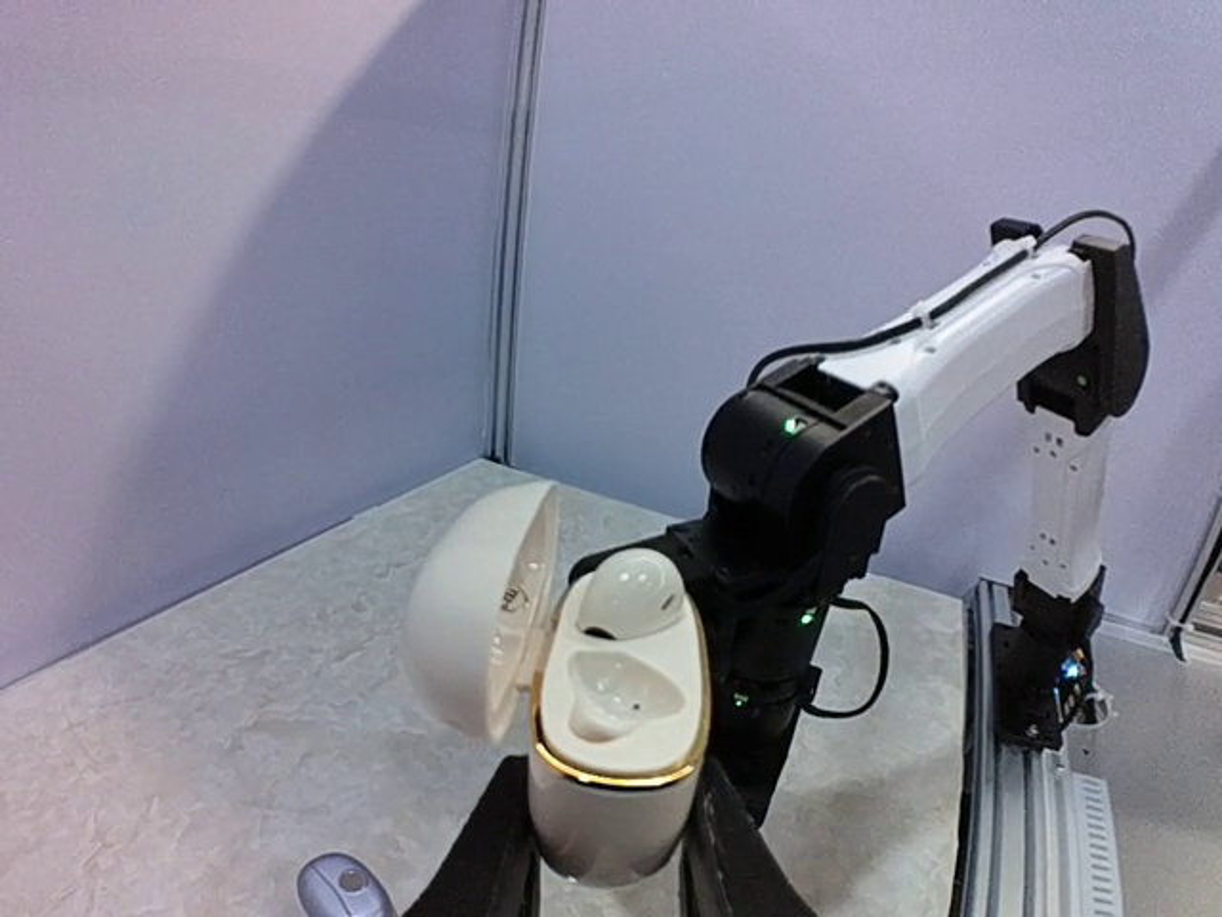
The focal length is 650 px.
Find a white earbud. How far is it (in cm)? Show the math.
Pixel: (634, 597)
Endpoints: (587, 594), (684, 594)
Apparent span = 684 − 587 = 97 px
Real span ≈ 1.3 cm
Depth = focal length × real span / apparent span = 650 × 1.3 / 97 = 8.7 cm
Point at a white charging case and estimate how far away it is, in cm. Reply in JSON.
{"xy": [621, 707], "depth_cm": 7.1}
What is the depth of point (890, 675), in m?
0.56
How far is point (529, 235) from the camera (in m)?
0.92
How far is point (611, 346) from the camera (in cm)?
89.9
